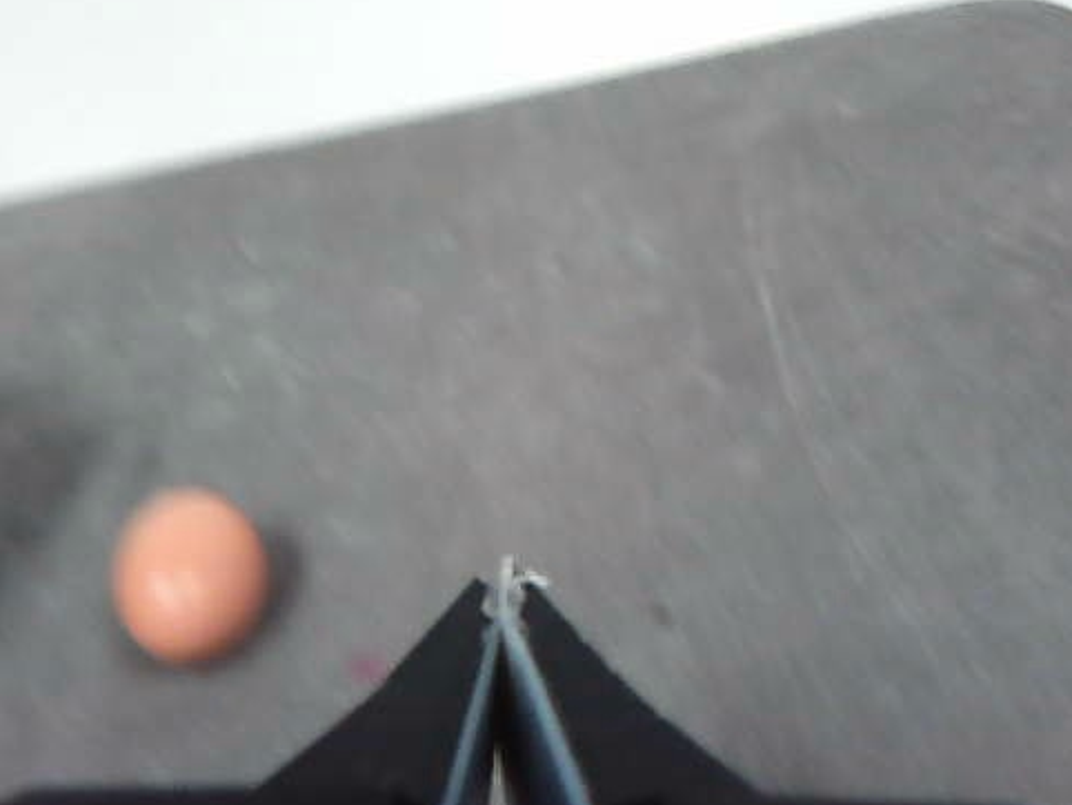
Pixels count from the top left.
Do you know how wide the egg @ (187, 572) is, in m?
0.051 meters
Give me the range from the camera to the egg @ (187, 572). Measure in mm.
296 millimeters
